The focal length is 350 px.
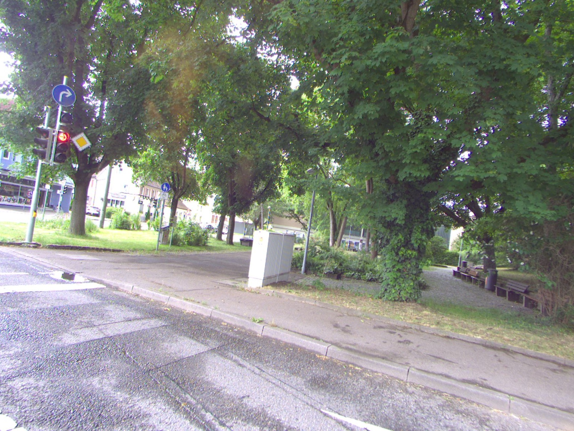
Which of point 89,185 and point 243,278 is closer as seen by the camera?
point 243,278

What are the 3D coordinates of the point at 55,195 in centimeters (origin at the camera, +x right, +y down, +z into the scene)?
(-2918, -237, 4456)

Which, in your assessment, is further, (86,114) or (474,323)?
(86,114)

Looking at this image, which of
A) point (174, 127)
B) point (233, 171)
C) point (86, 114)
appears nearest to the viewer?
point (174, 127)

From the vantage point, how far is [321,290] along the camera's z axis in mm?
9078

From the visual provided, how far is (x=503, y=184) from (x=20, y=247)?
479 inches

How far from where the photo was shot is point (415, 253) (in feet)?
27.5

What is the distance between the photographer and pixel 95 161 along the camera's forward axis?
15072 mm

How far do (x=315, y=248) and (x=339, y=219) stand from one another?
2991 cm

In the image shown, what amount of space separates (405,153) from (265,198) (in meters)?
21.7

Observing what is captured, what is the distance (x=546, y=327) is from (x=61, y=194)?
142ft

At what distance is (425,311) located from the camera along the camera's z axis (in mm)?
7743

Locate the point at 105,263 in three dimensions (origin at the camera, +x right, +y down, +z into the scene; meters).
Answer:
(-5.03, 1.27, 9.78)

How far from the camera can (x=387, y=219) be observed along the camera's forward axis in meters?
9.05

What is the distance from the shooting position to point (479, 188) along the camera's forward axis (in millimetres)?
7807

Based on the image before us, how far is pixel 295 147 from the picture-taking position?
977 cm

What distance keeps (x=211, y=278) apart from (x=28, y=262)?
13.9 feet

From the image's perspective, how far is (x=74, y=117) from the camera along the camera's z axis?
1504cm

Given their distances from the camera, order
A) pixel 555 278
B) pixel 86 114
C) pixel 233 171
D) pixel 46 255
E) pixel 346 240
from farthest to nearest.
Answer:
pixel 346 240 > pixel 233 171 > pixel 86 114 > pixel 46 255 > pixel 555 278

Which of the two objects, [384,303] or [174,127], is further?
[174,127]

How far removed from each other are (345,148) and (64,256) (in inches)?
315

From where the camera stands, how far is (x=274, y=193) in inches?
1131

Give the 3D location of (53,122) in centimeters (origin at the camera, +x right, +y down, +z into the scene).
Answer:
(-835, -319, 1272)
